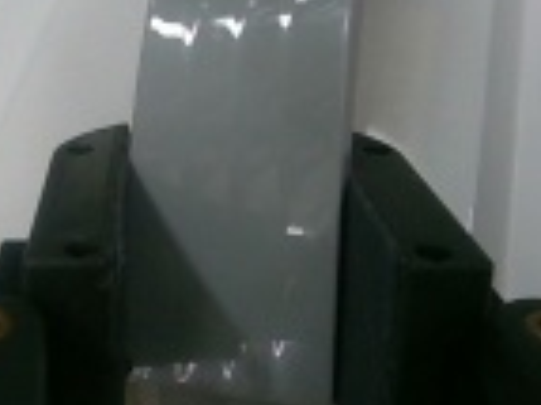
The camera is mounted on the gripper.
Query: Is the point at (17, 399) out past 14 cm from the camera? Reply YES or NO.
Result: NO.
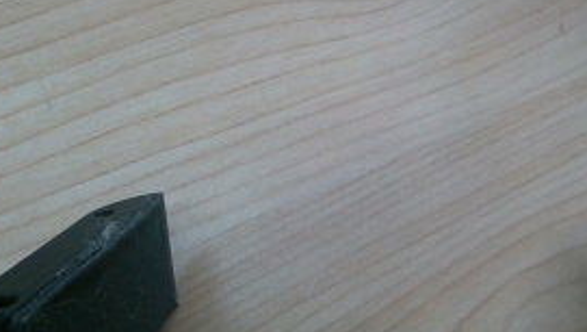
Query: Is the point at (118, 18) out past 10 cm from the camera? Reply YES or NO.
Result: YES.
